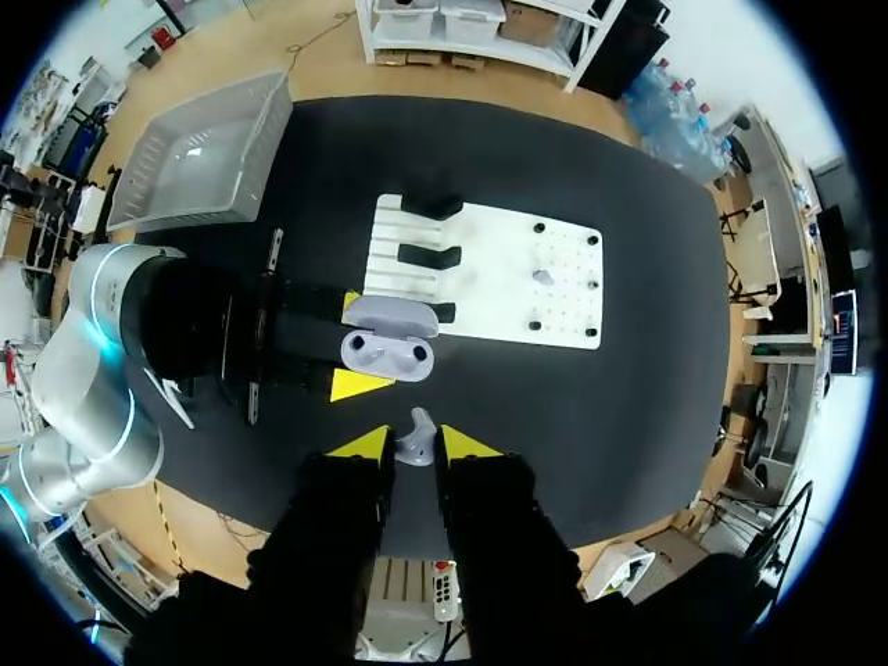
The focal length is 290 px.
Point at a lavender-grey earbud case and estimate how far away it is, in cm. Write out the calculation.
Position in the image: (387, 348)
Endpoints: (383, 376), (393, 297)
Apparent size = √((393 - 383)² + (376 - 297)²) = 80 px
Real size ≈ 4.1 cm
Depth = focal length · real size / apparent size = 290 · 4.1 / 80 = 14.9 cm
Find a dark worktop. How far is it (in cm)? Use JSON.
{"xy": [626, 362], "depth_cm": 33.1}
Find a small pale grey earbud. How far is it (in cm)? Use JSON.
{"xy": [412, 448], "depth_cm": 10.4}
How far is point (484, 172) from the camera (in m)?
0.34
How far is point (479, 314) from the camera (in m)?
0.33
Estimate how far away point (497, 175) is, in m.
0.34
